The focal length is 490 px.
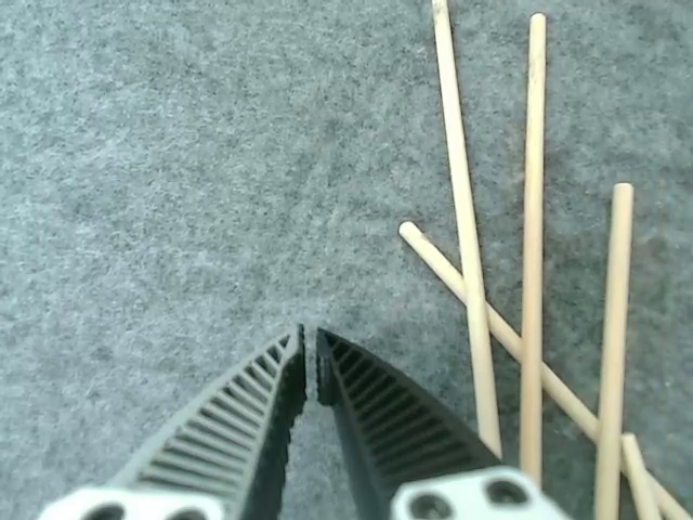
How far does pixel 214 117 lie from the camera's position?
16.6 cm

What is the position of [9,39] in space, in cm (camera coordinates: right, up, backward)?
(-12.0, 7.8, -17.3)

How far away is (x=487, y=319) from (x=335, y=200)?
6.1 centimetres

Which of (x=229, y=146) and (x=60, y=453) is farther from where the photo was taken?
(x=229, y=146)

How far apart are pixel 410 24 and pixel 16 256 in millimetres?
153

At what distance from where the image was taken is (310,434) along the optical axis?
5.51 inches

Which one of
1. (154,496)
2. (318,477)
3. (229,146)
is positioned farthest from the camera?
(229,146)

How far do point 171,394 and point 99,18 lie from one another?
13.5 cm

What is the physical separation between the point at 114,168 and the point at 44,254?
0.034 meters

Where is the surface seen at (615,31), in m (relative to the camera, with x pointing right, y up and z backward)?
(0.098, 0.083, -0.178)

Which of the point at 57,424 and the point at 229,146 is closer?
the point at 57,424

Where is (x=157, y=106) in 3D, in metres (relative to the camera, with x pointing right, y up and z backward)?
(-0.064, 0.052, -0.167)

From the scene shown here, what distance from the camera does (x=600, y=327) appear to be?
0.494ft

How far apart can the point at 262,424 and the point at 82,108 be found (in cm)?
13.3

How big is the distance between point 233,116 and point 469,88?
0.269ft

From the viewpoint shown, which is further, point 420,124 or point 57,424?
point 420,124

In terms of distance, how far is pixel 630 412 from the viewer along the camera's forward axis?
144 millimetres

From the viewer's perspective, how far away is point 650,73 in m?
0.174

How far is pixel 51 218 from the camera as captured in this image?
0.513 ft

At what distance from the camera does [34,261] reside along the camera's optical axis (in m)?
0.153

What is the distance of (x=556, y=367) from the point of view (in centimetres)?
14.7

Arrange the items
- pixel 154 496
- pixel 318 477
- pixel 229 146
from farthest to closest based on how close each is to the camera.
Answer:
1. pixel 229 146
2. pixel 318 477
3. pixel 154 496

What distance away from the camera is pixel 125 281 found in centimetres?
15.2
